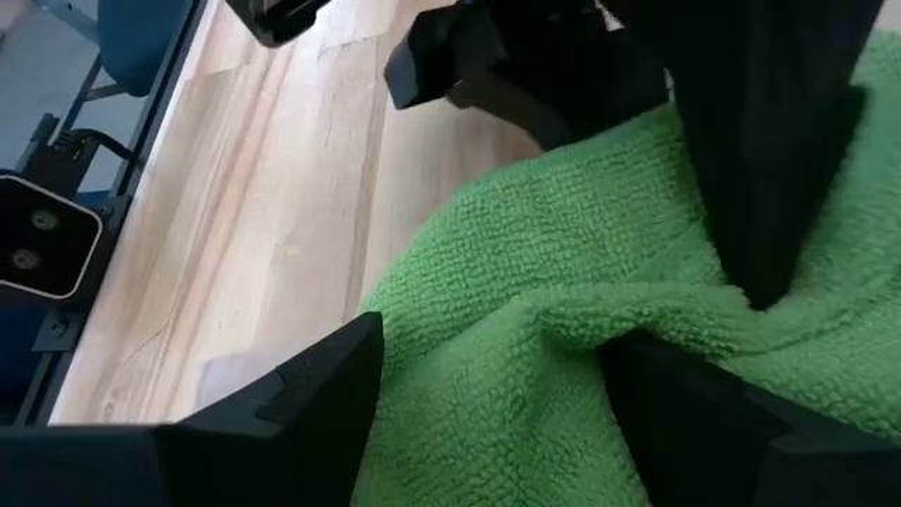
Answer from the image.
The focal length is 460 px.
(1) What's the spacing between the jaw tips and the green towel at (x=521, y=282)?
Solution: 0.5 inches.
